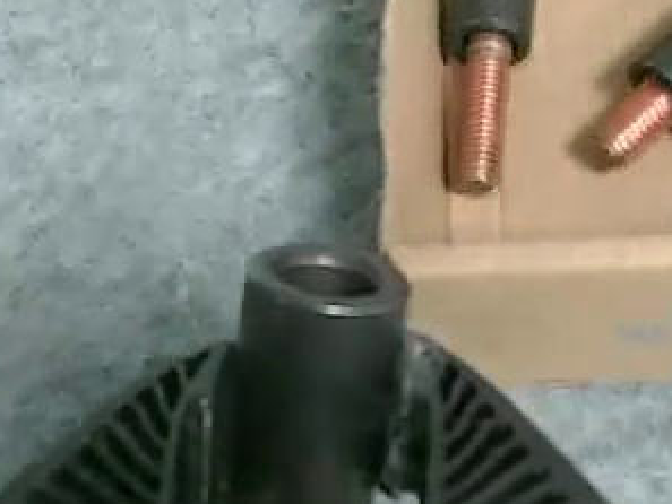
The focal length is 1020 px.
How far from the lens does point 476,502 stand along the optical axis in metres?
0.099

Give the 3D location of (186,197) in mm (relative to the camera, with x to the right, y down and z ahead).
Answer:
(-32, -12, 218)

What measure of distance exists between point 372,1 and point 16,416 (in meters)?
0.116

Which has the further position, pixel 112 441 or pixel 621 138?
pixel 621 138

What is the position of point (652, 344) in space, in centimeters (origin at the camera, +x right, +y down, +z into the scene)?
(4.9, 1.4, 15.9)

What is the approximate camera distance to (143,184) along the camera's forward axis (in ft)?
0.730

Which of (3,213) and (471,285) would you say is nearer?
(471,285)

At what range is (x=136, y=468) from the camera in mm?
104

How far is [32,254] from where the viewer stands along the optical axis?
0.222 meters

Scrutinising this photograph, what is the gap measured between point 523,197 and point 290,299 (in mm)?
94

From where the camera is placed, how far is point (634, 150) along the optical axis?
184 mm

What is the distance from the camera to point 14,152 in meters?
0.236

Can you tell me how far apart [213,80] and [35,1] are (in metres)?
0.061

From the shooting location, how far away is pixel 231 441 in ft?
0.401

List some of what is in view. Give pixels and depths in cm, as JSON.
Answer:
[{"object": "dark sleeve", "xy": [302, 423], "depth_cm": 11.7}]

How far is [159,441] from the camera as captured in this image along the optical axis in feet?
0.355

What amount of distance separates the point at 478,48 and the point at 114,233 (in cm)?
8.6

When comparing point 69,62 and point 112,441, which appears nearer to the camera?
point 112,441
